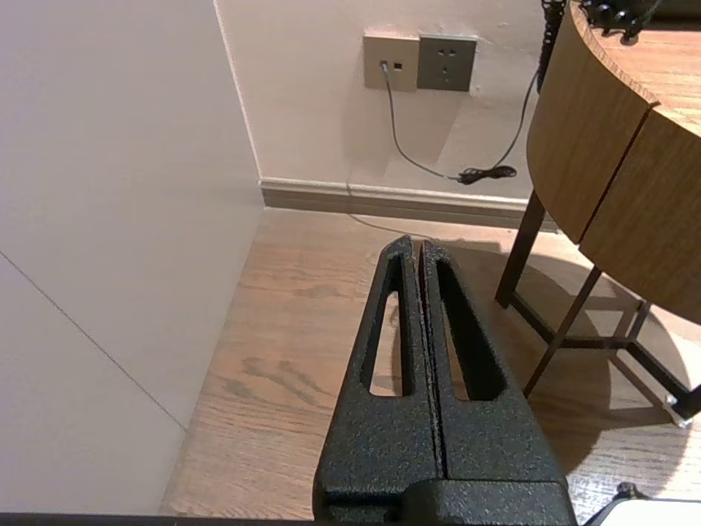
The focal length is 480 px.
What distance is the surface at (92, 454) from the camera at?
Roughly 43.9 centimeters

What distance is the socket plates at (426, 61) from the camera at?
Roughly 79.5 centimeters

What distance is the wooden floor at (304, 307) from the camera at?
Roughly 97.9 centimeters

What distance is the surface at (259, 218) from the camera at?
Roughly 112.6 centimeters

